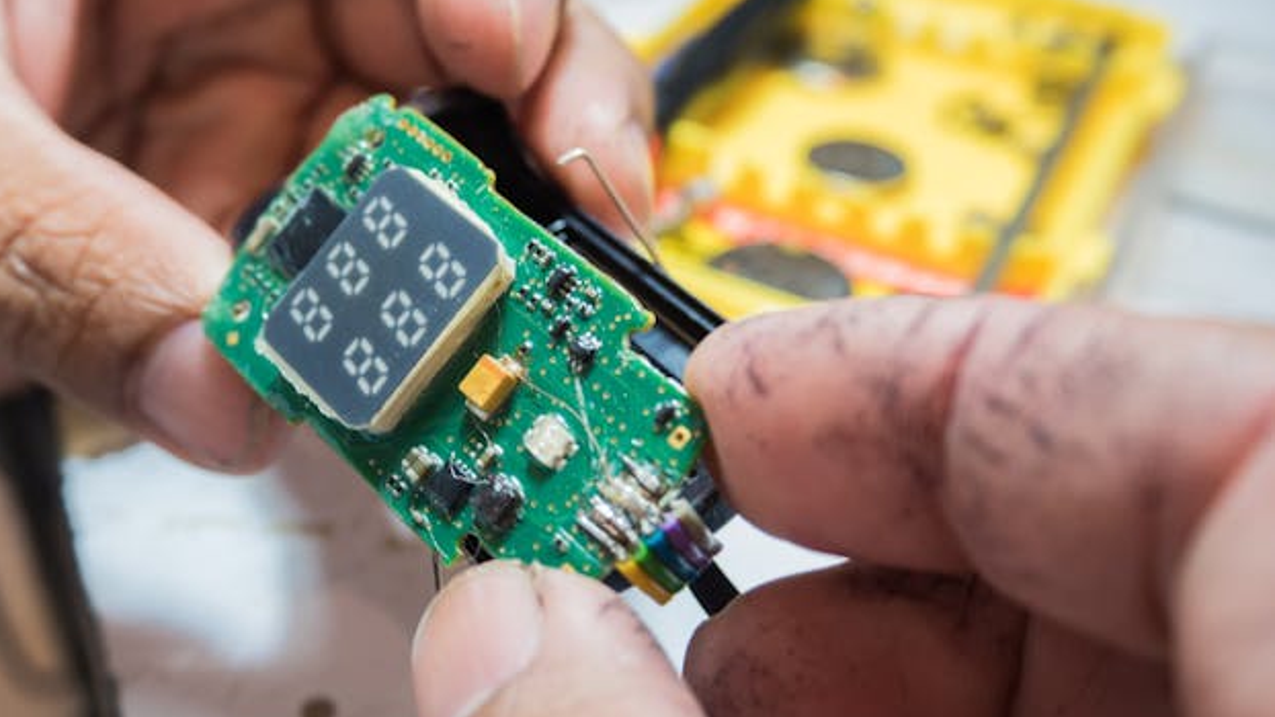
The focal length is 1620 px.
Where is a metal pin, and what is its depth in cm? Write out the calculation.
Pixel: (618, 201)
Opposite edges: (574, 150), (667, 269)
Apparent span = √((667 - 574)² + (269 - 150)²) = 151 px
Real span ≈ 1.7 cm
Distance = focal length × real span / apparent span = 1620 × 1.7 / 151 = 18.2 cm
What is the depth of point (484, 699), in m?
0.137
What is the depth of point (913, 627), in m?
0.157
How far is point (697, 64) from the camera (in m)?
0.250
